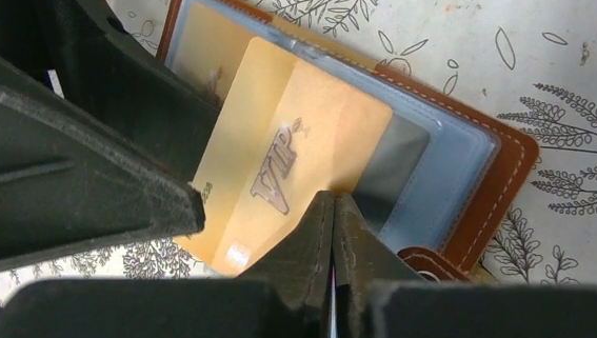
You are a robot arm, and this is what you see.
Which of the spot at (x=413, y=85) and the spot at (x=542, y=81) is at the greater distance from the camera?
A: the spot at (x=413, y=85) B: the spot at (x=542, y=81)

A

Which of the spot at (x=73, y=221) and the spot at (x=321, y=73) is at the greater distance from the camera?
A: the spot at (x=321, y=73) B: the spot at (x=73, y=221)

A

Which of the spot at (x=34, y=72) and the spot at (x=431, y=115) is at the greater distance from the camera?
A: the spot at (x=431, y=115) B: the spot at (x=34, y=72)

B

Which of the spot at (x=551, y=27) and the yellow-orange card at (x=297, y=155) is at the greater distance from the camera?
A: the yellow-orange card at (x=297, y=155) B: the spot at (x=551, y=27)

A

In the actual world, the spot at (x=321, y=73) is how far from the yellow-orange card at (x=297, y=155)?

29 millimetres

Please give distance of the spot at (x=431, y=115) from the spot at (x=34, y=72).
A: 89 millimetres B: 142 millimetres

B

